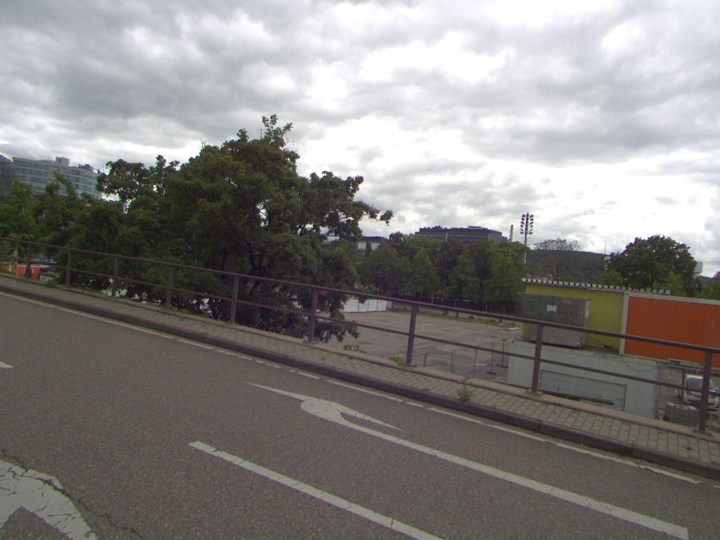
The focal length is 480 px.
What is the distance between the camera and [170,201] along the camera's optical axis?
1408 cm

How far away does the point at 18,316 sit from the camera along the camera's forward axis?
9.17 metres

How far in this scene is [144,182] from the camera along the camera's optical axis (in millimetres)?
16408

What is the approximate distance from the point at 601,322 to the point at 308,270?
16.8 metres

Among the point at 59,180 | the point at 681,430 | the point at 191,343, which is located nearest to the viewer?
the point at 191,343

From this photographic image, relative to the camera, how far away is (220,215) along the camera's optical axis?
1160 cm

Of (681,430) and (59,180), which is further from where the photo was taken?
(681,430)

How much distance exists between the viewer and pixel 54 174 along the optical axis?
1493 cm

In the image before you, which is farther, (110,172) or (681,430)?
(681,430)

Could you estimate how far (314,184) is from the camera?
573 inches

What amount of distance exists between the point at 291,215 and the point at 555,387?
15.1 meters

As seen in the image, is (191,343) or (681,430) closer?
(191,343)

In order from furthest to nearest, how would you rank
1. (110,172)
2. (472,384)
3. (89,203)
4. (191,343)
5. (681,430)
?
1. (472,384)
2. (681,430)
3. (110,172)
4. (89,203)
5. (191,343)

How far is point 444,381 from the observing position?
26836 millimetres

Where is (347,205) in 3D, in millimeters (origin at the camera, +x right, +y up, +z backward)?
(-352, 1816, -13956)

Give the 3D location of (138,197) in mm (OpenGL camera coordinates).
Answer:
(-7440, 2350, -16481)

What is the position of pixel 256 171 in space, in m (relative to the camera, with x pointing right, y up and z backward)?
(-2.72, 2.48, -12.75)

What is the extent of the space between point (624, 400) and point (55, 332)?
20.0 m

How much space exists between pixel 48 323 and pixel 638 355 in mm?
20138

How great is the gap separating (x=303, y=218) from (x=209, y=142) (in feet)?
16.1

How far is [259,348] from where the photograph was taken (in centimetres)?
820

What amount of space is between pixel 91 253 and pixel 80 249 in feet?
0.98

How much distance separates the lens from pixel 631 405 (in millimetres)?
19148
